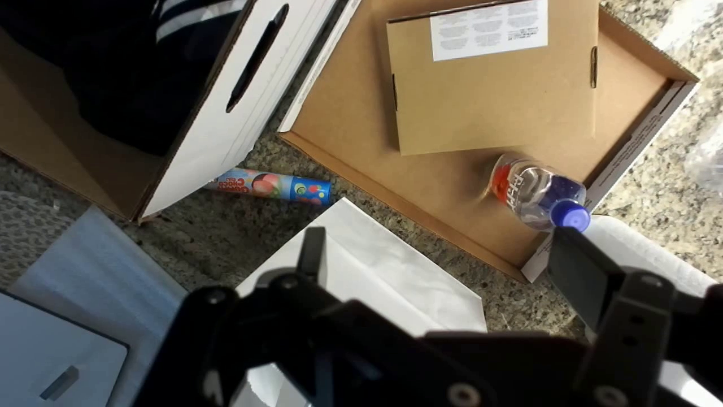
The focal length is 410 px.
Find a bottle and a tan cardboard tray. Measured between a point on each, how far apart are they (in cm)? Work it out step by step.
Bottle: at (536, 195), depth ≈ 43.9 cm
Tan cardboard tray: at (350, 113), depth ≈ 54.7 cm
Difference across the image ≈ 22.9 cm
Depth difference = 54.7 - 43.9 = 10.8 cm
Total distance = √(difference across the image² + depth difference²) = √(22.9² + 10.8²) = 25.3 cm
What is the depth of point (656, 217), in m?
0.583
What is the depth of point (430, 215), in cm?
58.4
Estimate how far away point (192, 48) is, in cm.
37.5
